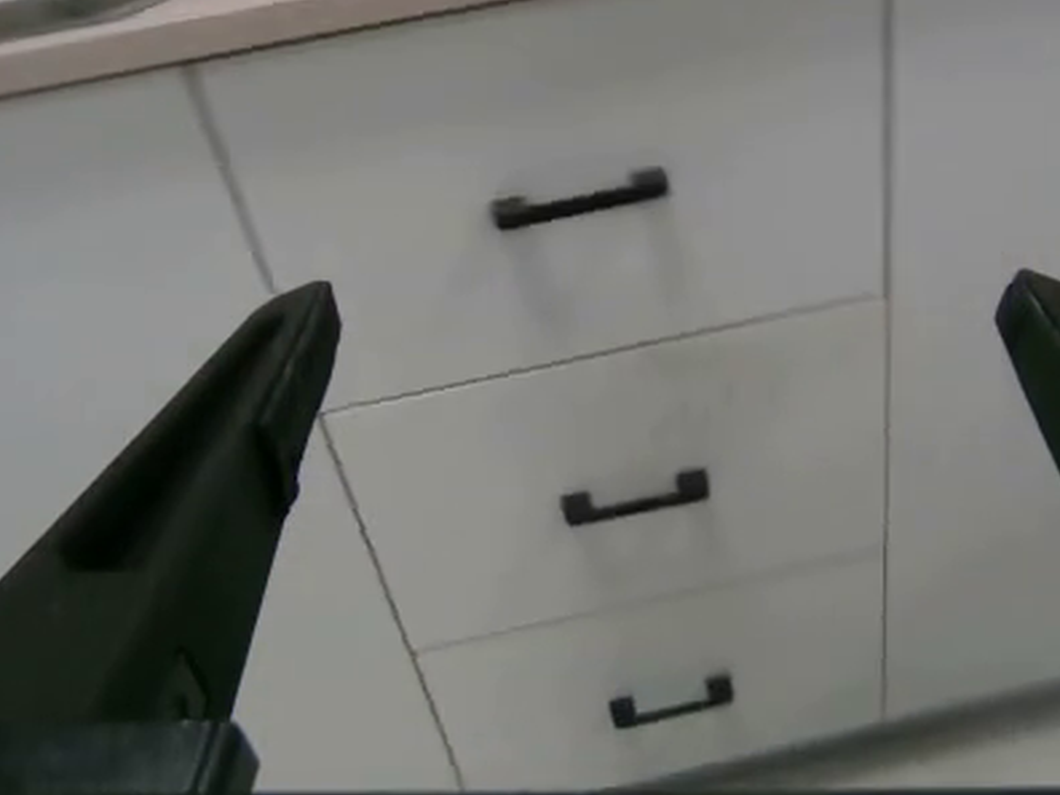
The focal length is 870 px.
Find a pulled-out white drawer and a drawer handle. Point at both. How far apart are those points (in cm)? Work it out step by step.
Pulled-out white drawer: pixel (689, 681), depth ≈ 71.1 cm
Drawer handle: pixel (517, 212), depth ≈ 49.4 cm
Offset in the image plane ≈ 36.2 cm
Depth offset = 71.1 − 49.4 = 21.7 cm
Total distance = √(offset in the image plane² + depth offset²) = √(36.2² + 21.7²) = 42.2 cm
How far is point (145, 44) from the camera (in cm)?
42.8
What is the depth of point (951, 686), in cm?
77.1
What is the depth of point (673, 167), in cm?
51.1
